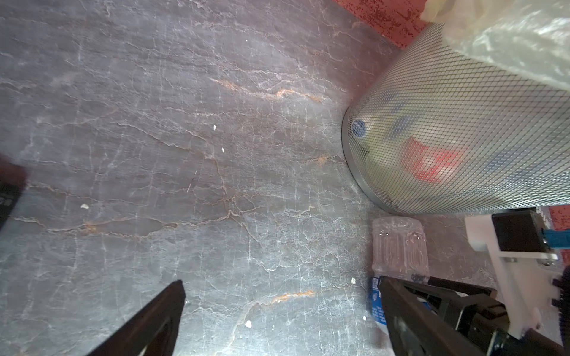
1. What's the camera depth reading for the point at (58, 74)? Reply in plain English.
Measured from the camera, the point at (58, 74) is 20.1 cm away.
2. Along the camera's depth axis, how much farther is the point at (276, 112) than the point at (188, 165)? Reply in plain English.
Compared with the point at (188, 165), the point at (276, 112) is farther from the lens by 6.4 cm.
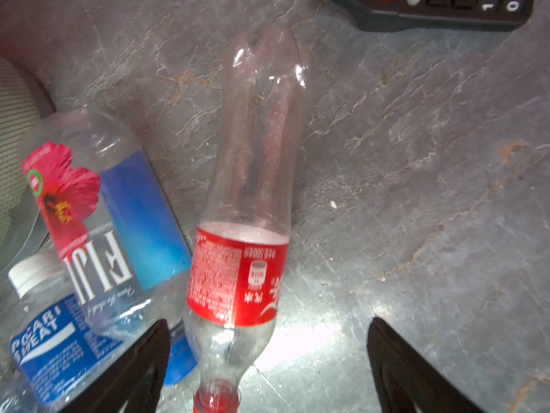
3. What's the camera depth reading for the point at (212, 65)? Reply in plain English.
Measured from the camera, the point at (212, 65) is 19.2 cm away.
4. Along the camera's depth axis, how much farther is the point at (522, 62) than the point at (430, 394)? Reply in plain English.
Compared with the point at (430, 394), the point at (522, 62) is farther from the lens by 11.0 cm.
